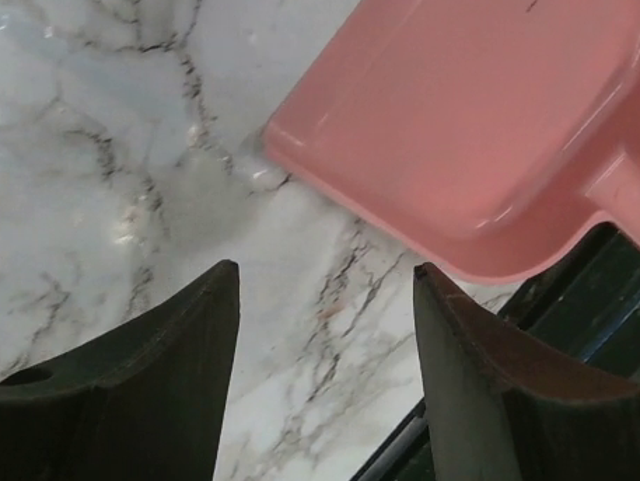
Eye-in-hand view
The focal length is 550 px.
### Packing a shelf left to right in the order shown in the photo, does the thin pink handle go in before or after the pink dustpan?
after

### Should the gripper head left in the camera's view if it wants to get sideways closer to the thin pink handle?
no

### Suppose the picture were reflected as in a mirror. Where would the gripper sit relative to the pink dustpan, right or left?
right

